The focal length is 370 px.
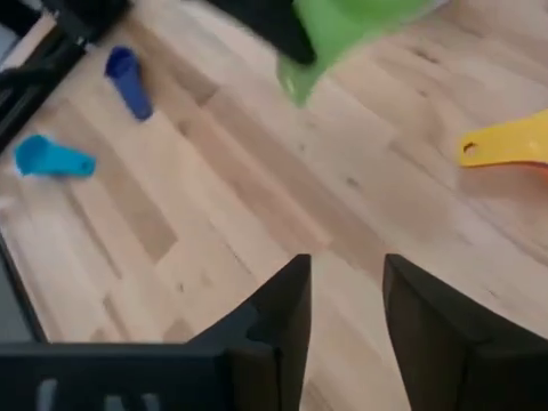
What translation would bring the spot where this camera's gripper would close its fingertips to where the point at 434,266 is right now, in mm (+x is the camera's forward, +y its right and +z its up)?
(219, 125, -37)

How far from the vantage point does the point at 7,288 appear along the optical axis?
0.586 meters

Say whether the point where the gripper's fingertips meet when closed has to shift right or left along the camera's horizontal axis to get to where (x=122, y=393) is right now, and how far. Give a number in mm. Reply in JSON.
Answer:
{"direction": "left", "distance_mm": 37}

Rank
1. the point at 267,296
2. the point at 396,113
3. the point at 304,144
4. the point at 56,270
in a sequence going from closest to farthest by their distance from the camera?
1. the point at 267,296
2. the point at 396,113
3. the point at 304,144
4. the point at 56,270

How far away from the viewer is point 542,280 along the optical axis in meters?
0.285

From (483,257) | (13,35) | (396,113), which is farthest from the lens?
(13,35)

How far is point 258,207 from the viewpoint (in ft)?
1.405

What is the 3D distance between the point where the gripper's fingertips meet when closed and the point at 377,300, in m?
0.256

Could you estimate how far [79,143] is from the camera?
60.4 cm

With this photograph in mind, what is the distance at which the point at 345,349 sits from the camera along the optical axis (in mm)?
343

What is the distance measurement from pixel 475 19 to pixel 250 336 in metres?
0.434

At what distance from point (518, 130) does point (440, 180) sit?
90 mm

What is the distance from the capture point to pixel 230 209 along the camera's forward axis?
0.446m

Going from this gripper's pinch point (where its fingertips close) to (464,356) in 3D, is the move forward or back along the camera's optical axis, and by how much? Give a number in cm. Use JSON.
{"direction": "back", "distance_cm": 5.1}

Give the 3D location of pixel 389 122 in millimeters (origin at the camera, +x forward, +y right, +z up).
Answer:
(383, 123, 88)

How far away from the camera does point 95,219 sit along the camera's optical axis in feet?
1.781

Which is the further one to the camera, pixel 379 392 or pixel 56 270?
pixel 56 270

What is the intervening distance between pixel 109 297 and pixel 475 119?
1.568 feet

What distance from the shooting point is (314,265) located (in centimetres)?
37.9

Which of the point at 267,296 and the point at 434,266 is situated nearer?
the point at 267,296

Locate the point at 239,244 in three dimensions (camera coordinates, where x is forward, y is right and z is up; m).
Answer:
(0.427, -0.038, -0.045)

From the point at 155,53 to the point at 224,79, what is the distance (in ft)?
0.488

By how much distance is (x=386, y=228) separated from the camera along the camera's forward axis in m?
0.355

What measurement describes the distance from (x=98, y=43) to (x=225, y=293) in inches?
19.44

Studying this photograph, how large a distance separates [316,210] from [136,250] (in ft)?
0.815

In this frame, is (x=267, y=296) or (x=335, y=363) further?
(x=335, y=363)

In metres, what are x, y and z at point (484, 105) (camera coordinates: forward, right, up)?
(0.343, 0.207, 0.098)
